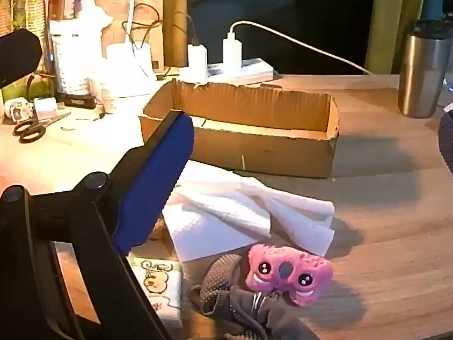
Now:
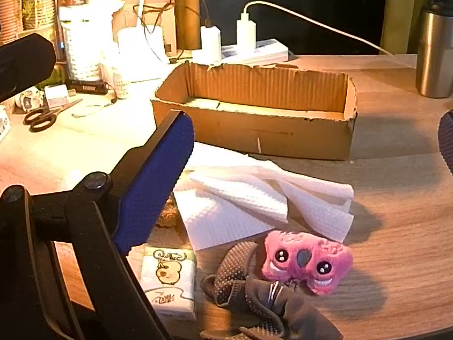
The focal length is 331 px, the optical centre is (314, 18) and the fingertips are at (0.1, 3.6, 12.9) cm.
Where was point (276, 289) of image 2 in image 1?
[259, 300]
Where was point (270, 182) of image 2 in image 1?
[253, 198]
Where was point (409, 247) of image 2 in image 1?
[388, 262]
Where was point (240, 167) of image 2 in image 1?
[225, 183]
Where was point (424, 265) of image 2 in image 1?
[404, 278]
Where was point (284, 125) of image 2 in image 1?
[268, 144]
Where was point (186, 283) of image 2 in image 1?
[173, 293]
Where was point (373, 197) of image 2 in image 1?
[354, 213]
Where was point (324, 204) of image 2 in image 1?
[306, 220]
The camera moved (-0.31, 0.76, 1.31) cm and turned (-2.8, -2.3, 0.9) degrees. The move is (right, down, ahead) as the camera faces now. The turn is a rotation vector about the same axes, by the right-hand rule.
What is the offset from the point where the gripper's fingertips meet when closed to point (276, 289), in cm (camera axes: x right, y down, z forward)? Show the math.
Same point in image 1: (259, 300)
Lens distortion: too large to triangulate
Estimated depth ≈ 18.8 cm
Right of the camera ≈ -2.9 cm
Down from the camera ≈ 20.7 cm
From the fingertips = (right, down, depth) - fingertips = (-2.9, 20.7, 18.8) - (0.1, 3.6, 12.9) = (-3.0, 17.1, 5.9) cm
Between the fingers? no
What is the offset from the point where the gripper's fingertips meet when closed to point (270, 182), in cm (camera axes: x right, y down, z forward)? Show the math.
Same point in image 1: (253, 198)
Lens distortion: too large to triangulate
Estimated depth ≈ 29.7 cm
Right of the camera ≈ -4.4 cm
Down from the camera ≈ 16.2 cm
From the fingertips = (right, down, depth) - fingertips = (-4.4, 16.2, 29.7) - (0.1, 3.6, 12.9) = (-4.5, 12.6, 16.8) cm
Between the fingers? no
